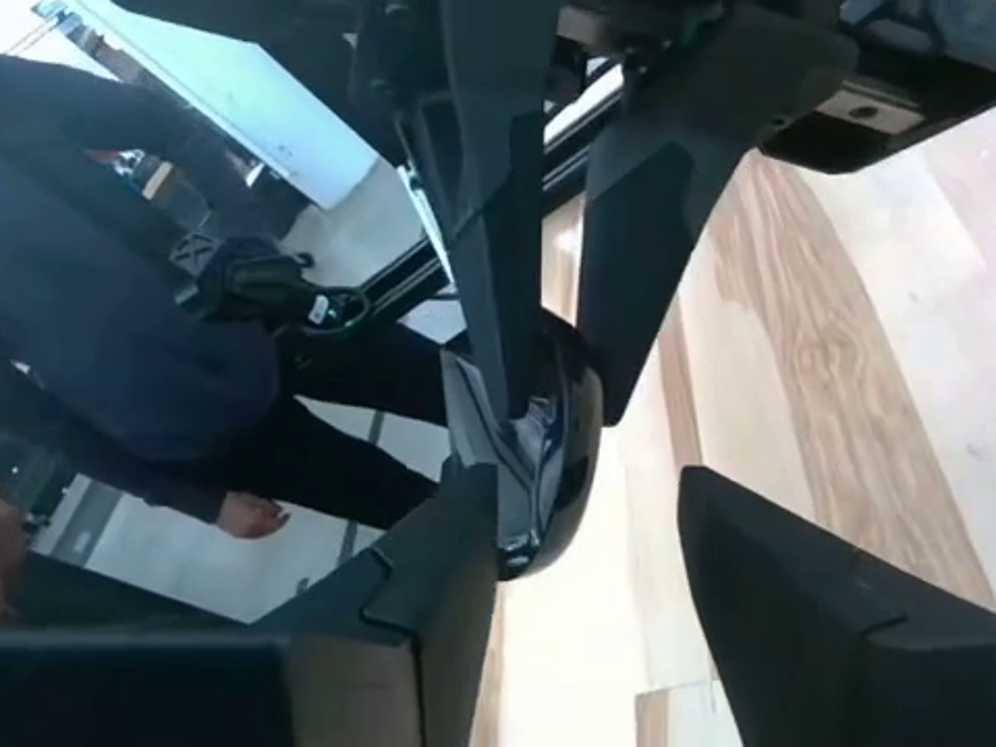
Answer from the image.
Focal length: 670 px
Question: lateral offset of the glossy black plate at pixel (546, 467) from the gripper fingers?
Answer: The side offset from the fingertips to the glossy black plate at pixel (546, 467) works out to 0.7cm to the left.

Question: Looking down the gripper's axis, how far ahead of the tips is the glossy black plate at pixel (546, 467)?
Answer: The forward distance from the fingertips along the gripper's pointing direction to the glossy black plate at pixel (546, 467) is 1.2cm.

